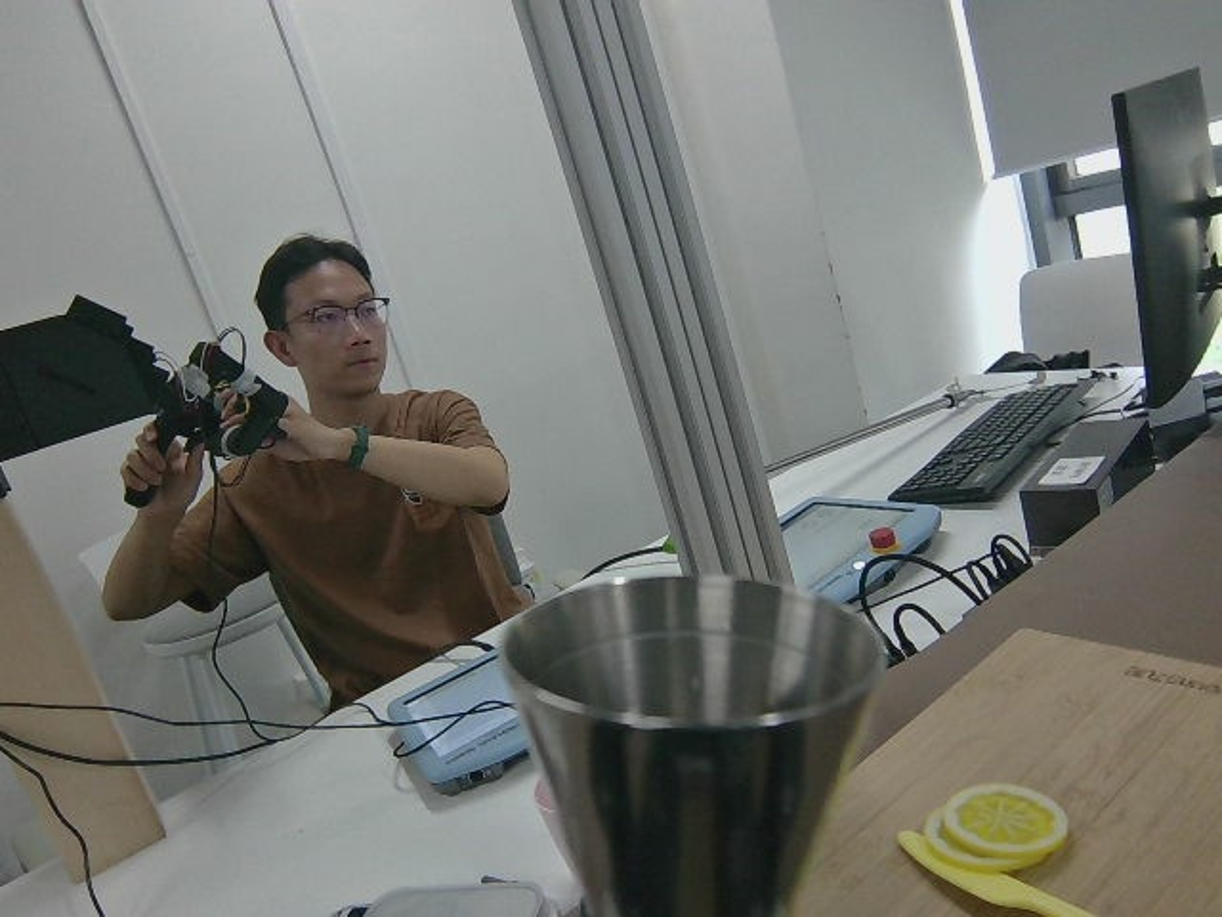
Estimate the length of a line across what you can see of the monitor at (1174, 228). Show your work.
Actual size ≈ 32.2 cm
Endpoints: (1158, 81), (1192, 377)
Size in pixels = √((1192 - 1158)² + (377 - 81)²) = 298 px
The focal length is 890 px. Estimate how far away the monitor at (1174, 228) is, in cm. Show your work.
Depth = focal length × actual size / size in pixels = 890 × 32.2 / 298 = 96.2 cm
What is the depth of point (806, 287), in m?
2.456
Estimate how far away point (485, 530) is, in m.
1.578
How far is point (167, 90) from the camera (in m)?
2.082
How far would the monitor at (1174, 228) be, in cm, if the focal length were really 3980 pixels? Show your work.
Depth = focal length × actual size / size in pixels = 3980 × 32.2 / 298 = 430.1 cm
